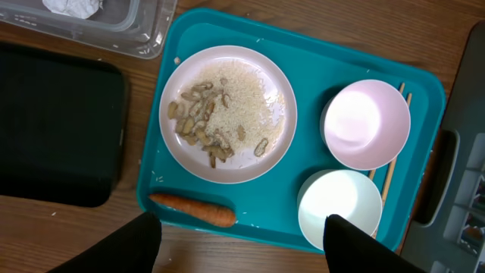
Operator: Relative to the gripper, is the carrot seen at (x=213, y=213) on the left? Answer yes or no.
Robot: yes
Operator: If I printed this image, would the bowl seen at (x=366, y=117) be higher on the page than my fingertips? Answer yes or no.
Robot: Yes.
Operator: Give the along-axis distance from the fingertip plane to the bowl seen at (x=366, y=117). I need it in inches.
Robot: Roughly 11 inches.
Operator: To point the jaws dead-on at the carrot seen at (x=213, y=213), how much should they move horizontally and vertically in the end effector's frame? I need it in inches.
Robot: Go 2 inches left and 7 inches down.
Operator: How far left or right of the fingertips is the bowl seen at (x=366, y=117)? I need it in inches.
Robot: Maybe 7 inches right.
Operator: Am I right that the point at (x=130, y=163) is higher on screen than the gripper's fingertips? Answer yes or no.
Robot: Yes.
